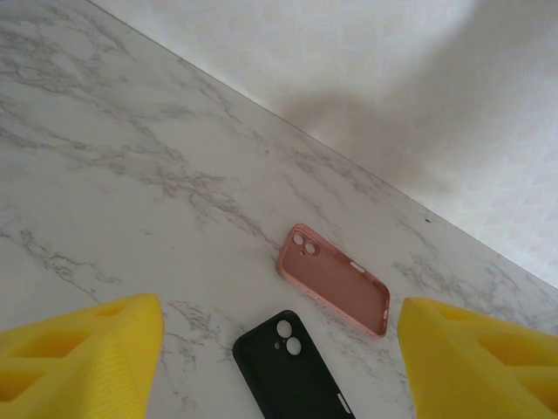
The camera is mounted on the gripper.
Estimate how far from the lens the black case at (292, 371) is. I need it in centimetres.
approximately 30.2 cm
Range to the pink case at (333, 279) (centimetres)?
approximately 39.2 cm
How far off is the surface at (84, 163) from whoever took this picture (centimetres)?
approximately 30.8 cm
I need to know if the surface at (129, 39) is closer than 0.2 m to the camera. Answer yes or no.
no
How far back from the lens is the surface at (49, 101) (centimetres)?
approximately 32.4 cm
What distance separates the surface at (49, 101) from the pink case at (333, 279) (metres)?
approximately 0.345 m
